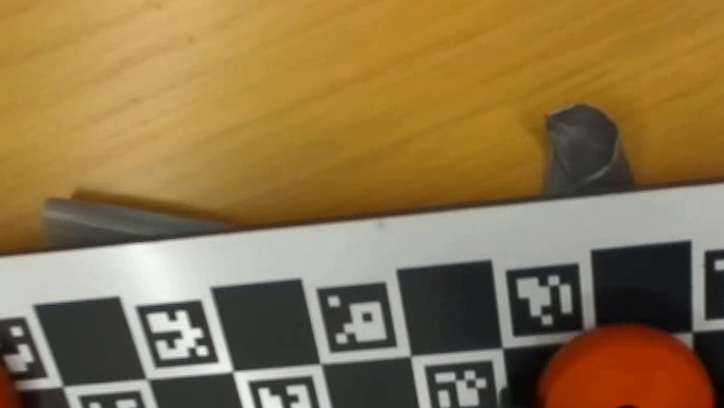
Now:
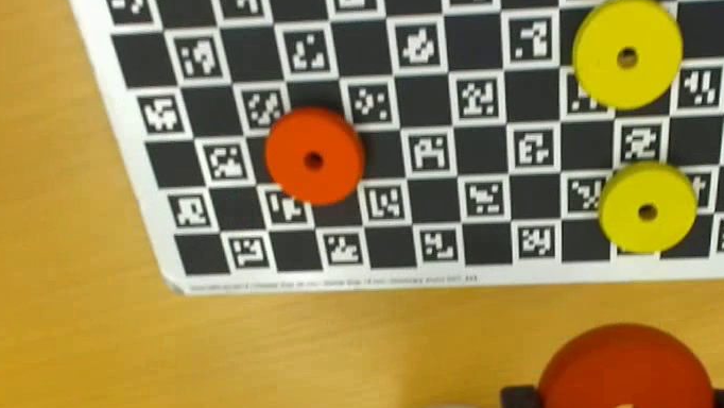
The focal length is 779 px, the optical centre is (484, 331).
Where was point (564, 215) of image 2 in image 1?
out of view
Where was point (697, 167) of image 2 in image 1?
out of view
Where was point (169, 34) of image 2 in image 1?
out of view
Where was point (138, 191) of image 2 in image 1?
out of view
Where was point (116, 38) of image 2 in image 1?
out of view
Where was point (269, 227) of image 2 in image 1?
out of view
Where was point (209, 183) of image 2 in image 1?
out of view
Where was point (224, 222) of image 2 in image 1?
out of view
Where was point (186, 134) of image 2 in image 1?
out of view
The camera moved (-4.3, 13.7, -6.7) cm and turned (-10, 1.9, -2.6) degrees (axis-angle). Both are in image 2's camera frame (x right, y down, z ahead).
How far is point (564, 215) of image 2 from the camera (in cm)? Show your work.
In image 1: out of view, so can't triangulate
Depth ≈ 31.0 cm
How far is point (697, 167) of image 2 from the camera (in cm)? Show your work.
In image 1: out of view, so can't triangulate
Depth ≈ 29.7 cm
